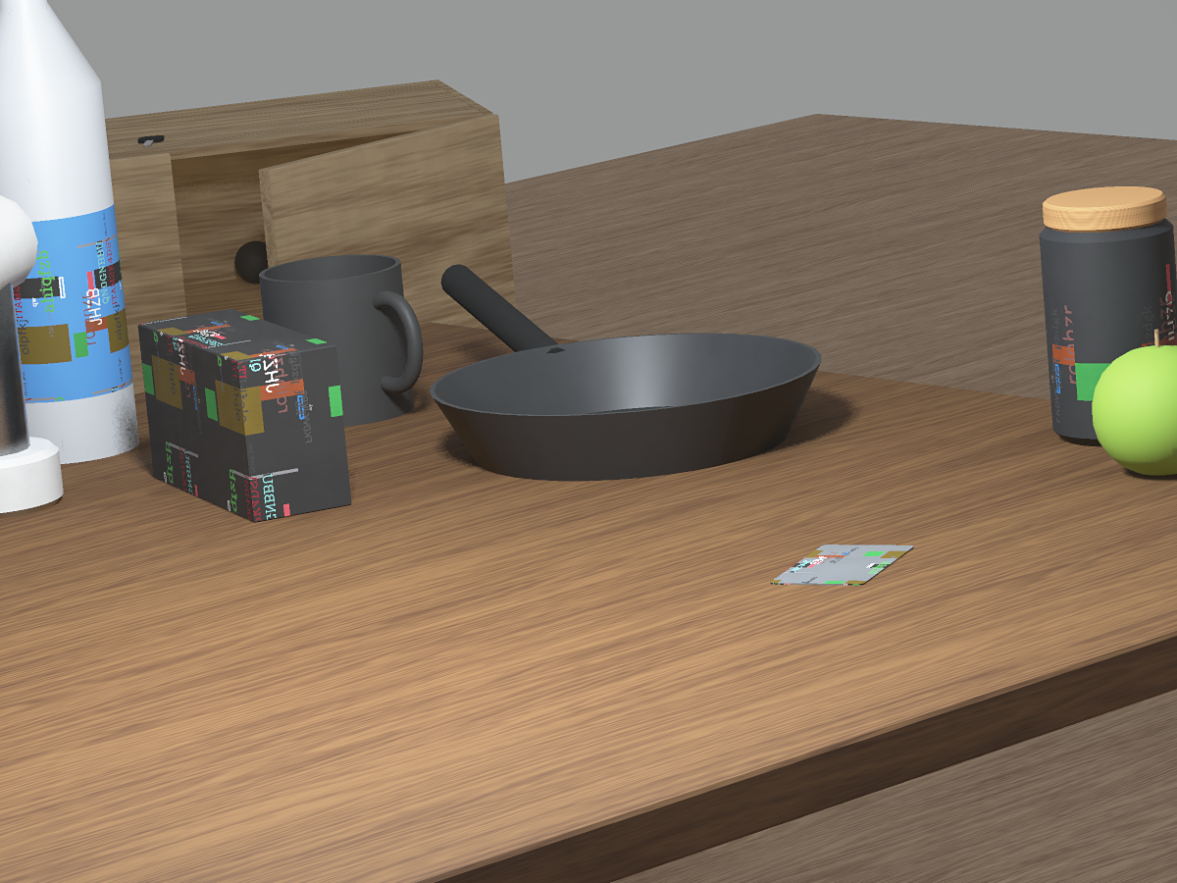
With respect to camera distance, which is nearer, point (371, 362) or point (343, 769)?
point (343, 769)

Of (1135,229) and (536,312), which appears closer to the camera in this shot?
(1135,229)

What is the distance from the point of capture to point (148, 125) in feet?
17.030

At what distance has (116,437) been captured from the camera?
334.4 centimetres

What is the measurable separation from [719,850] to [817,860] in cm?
11.1

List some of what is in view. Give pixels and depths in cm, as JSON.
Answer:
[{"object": "mug", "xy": [356, 324], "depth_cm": 336.0}, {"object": "box", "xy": [245, 414], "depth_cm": 310.2}]

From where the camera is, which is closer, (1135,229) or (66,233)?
(1135,229)

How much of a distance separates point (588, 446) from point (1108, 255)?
1.068ft

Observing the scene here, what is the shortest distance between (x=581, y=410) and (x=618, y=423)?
0.684 ft

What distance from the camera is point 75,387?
332.4 centimetres

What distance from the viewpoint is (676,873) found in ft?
16.455

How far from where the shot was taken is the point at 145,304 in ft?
16.441

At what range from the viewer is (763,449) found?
318.2 cm

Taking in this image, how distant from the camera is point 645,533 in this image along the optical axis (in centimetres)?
299.9

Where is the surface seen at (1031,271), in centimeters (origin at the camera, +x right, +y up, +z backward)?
(66.2, 25.5, -793.0)

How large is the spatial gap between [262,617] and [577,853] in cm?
50.1

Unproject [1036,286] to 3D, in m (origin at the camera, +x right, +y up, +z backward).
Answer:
(0.659, 0.227, -7.802)

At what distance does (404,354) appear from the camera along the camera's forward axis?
3.392 metres
